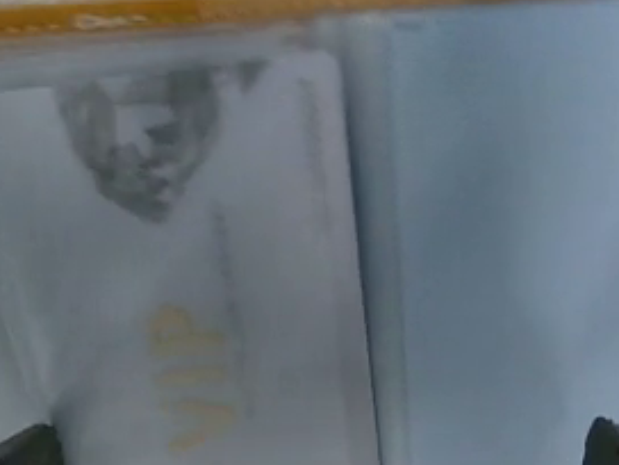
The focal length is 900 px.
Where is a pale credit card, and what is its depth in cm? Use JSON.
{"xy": [164, 213], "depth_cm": 14.0}
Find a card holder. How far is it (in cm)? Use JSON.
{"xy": [574, 142], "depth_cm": 14.8}
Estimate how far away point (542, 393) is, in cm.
16.1
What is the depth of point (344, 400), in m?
0.155
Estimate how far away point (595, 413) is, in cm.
16.4
